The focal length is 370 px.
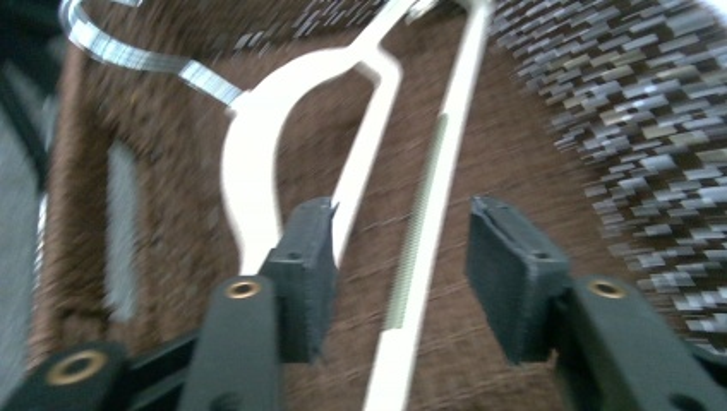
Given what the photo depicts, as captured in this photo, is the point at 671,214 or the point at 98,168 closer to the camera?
the point at 98,168

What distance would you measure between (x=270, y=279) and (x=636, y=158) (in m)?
0.221

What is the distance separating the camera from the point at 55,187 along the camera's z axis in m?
0.123

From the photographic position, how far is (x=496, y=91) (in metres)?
0.282

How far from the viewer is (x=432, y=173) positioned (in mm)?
254

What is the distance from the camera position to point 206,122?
0.276m

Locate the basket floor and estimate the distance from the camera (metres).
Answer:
(155, 257), 0.173 metres

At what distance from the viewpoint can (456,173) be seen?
0.833ft

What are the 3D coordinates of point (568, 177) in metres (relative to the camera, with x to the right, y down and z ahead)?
(0.137, -0.019, 0.249)

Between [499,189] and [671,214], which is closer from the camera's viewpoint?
[671,214]

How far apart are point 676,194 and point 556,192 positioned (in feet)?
0.214

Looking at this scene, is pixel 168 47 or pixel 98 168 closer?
pixel 98 168

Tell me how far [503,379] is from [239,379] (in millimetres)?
189

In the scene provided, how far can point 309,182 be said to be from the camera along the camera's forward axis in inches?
10.00

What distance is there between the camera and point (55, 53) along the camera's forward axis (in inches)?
39.17

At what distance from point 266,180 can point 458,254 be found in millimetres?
124

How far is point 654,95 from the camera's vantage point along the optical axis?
0.607 feet

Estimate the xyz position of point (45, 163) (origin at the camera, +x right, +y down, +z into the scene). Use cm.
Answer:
(-81.5, -10.7, 94.3)
